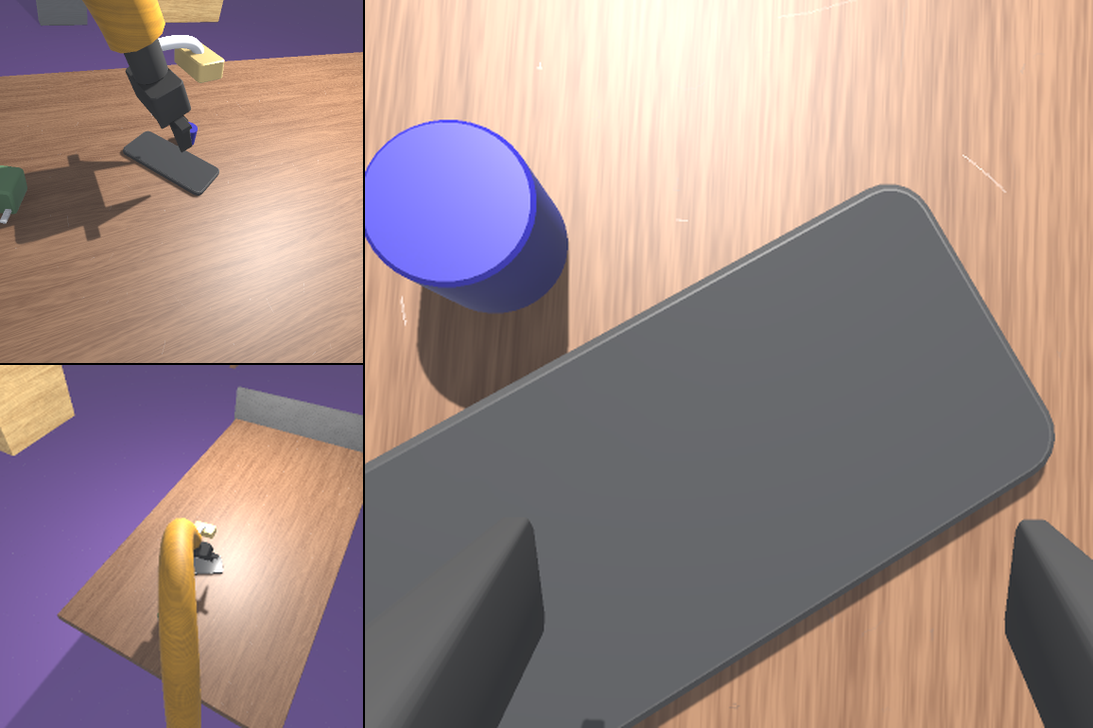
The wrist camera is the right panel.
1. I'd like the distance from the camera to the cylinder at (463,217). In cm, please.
13 cm or so.
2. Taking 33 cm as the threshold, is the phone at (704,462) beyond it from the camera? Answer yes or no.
No
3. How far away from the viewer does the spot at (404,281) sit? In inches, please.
6 in or so.
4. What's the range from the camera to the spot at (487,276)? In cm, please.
The camera is 12 cm from the spot at (487,276).
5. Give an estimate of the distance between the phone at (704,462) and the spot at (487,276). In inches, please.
The distance is about 2 in.
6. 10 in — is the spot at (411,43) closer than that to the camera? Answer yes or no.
Yes
